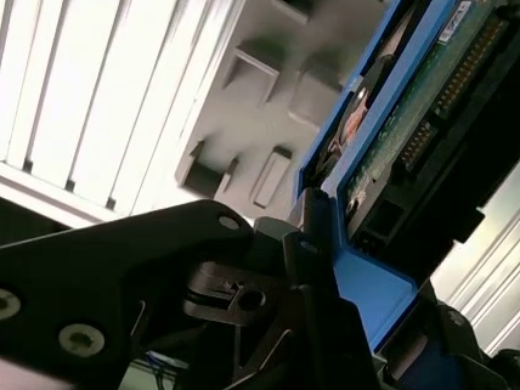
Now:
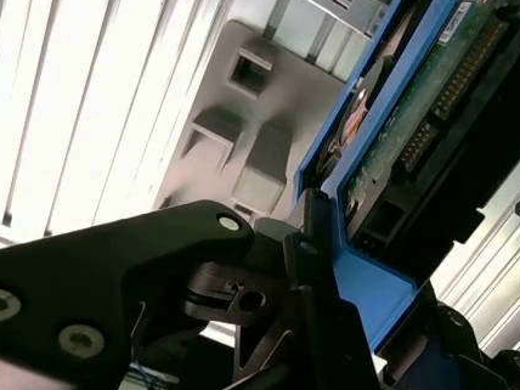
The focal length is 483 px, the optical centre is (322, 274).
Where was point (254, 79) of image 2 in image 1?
[302, 3]
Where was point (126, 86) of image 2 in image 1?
[161, 15]
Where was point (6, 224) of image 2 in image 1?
[27, 171]
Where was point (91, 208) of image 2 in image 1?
[117, 155]
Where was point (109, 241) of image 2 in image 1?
on the gripper
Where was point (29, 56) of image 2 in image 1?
out of view
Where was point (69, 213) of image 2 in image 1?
[94, 159]
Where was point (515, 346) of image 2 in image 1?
out of view
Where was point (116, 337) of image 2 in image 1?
on the gripper
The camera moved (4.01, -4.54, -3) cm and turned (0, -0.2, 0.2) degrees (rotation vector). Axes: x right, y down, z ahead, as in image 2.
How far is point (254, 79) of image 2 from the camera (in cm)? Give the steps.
Match in image 1: (302, 3)
Lens distortion: small
Without the rotation = (302, 3) rotated by (0, 0.2, -0.2) degrees = (303, 3)
Parallax in y = 3 - 79 = -76 px
Pixels from centre = 3 - 274 = -271 px
Depth = (focal length * move down - pixels from centre * move ahead) / parallax = (483 * (-4.54) - (-271) * (-3)) / (-76) = (-2192.82 - 813) / (-76) = -3005.82 / (-76) = 39.6 cm
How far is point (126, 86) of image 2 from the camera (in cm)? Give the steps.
Match in image 1: (161, 15)
Lens distortion: small
Without the rotation = (161, 15) rotated by (0, 0.2, -0.2) degrees = (162, 16)
Parallax in y = 16 - 86 = -70 px
Pixels from centre = 16 - 274 = -258 px
Depth = (focal length * move down - pixels from centre * move ahead) / parallax = (483 * (-4.54) - (-258) * (-3)) / (-70) = (-2192.82 - 774) / (-70) = -2966.82 / (-70) = 42.4 cm
